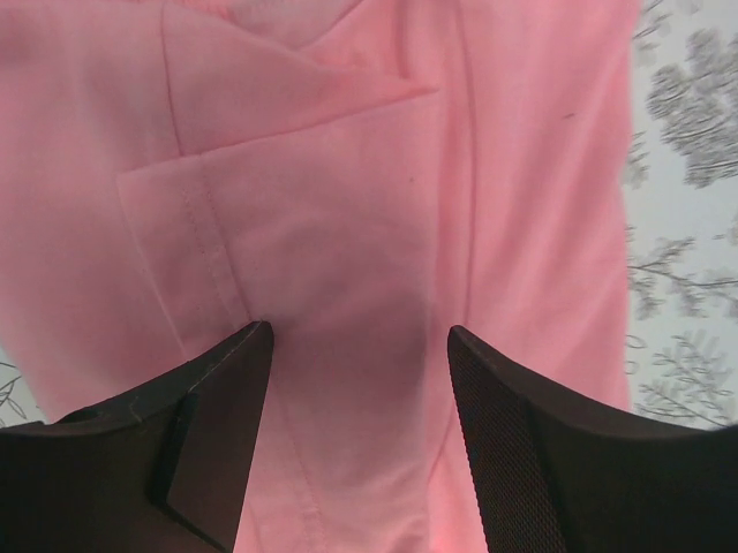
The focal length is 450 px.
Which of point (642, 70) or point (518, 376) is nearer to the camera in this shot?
point (518, 376)

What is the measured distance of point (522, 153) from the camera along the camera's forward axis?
0.15m

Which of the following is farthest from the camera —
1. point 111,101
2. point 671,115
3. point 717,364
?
point 717,364

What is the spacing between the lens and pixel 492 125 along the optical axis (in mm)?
147

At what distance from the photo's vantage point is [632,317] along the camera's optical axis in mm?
175

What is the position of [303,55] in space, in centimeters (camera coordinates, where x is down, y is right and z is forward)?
(-6.7, -1.7, 13.4)

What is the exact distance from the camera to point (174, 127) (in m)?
0.14

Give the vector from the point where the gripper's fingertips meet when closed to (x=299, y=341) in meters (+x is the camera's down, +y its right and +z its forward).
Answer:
(0.003, -0.020, 0.008)

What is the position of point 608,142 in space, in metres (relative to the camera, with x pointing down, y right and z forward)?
(-0.047, 0.085, 0.153)

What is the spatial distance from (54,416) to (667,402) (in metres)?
0.24

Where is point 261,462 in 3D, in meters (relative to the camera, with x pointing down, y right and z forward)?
(0.069, -0.037, 0.171)

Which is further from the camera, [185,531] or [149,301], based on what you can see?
[149,301]

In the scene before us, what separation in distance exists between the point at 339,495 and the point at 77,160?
5.86 inches

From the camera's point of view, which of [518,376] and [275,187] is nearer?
[518,376]

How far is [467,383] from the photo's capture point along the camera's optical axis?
0.393 ft

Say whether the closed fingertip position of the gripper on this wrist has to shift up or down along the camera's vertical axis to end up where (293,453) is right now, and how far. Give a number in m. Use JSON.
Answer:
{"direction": "down", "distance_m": 0.048}

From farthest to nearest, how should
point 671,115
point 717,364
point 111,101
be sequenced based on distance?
point 717,364
point 671,115
point 111,101

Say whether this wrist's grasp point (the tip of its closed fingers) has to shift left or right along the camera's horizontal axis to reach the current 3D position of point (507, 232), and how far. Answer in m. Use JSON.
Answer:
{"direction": "right", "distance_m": 0.053}

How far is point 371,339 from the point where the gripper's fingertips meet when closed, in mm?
12

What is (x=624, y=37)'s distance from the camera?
0.14 meters

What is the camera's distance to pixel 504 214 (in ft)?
0.51

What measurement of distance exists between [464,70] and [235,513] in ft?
0.47

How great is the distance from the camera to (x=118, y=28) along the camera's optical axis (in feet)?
0.42

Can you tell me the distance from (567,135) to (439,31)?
0.178ft

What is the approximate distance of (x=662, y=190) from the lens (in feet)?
0.53

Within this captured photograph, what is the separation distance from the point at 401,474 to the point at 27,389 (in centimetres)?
13.9

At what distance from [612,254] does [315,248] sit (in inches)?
4.30
